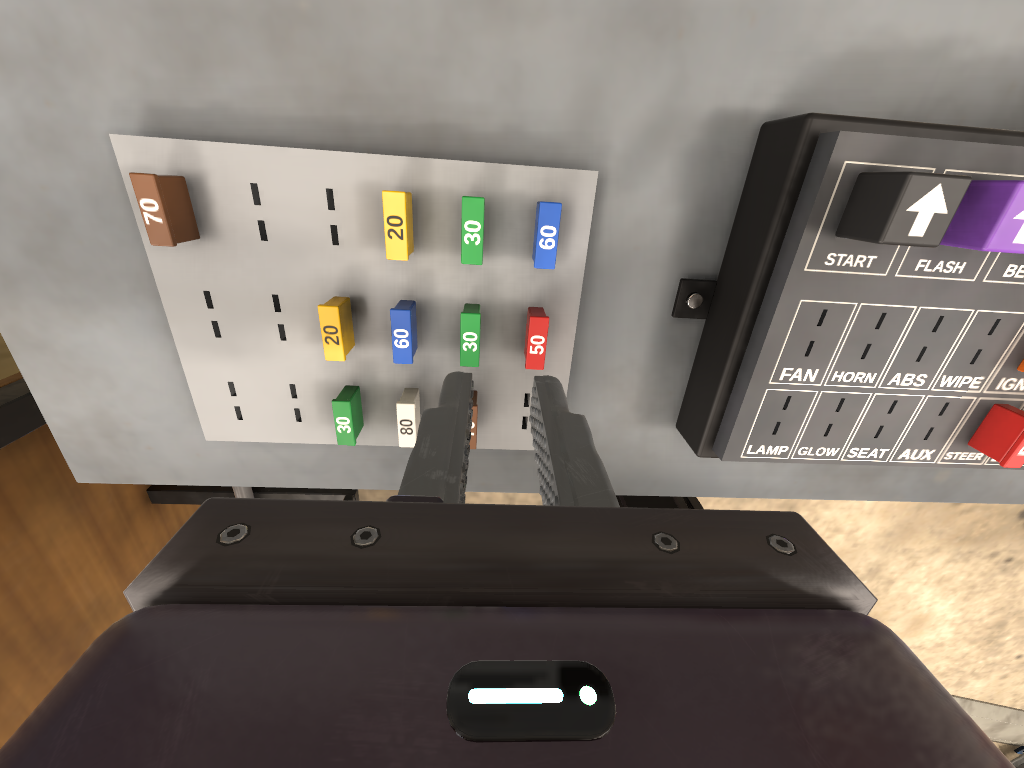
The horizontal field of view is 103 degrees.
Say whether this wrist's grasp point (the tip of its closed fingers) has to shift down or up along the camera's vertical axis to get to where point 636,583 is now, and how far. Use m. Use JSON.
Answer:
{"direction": "down", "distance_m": 0.026}

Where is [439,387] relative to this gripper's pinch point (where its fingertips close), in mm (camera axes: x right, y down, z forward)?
(-41, -3, 92)

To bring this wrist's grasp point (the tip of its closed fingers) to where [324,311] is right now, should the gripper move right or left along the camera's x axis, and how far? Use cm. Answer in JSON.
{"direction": "left", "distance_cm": 9.1}

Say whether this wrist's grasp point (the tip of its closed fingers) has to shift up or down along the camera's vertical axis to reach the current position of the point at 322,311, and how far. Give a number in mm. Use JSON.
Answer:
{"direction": "up", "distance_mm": 42}

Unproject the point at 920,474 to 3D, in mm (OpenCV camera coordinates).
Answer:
(325, 72, 328)

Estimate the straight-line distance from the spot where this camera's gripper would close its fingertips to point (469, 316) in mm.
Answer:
66

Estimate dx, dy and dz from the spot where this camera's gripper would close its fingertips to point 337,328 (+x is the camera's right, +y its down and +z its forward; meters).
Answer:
(-0.086, -0.034, 0.050)

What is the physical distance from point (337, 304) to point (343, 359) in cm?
2.9

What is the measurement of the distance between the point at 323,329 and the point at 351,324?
2.1 cm

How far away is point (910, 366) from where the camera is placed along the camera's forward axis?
226 millimetres

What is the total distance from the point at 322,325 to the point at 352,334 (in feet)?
0.077

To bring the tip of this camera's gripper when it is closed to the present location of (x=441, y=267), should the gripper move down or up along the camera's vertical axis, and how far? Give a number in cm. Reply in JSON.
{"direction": "up", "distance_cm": 6.8}

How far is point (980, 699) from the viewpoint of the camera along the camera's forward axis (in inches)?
85.76

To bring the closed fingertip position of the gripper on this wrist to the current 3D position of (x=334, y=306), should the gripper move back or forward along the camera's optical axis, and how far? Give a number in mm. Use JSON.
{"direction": "forward", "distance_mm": 45}

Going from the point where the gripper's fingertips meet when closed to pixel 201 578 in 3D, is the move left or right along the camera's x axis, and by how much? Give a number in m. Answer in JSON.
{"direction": "left", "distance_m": 0.040}

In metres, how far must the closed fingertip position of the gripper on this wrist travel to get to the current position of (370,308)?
0.112

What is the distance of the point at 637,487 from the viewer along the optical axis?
1.056 ft

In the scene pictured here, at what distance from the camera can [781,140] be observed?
19.8 cm

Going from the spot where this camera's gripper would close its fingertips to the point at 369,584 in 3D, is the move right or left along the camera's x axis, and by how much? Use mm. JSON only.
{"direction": "left", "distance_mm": 17}

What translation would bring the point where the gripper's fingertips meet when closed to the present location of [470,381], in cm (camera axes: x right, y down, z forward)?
(-1.1, -0.6, -1.3)
